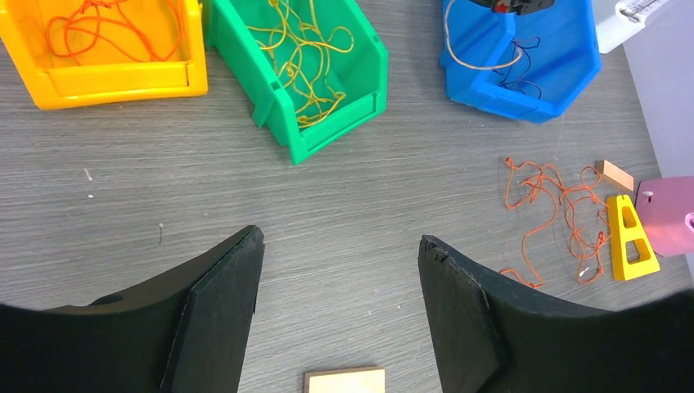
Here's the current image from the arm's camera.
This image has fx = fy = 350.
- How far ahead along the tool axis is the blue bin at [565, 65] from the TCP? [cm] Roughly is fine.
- 33 cm from the fingertips.
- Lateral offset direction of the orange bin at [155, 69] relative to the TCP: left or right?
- It's left for the orange bin at [155, 69].
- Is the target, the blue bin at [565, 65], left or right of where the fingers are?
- Right, I think.
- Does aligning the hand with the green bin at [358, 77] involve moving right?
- Yep
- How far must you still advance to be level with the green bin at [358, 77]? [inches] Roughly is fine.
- I'd say 10 in.
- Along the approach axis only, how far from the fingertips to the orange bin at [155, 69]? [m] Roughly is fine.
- Something like 0.17 m.
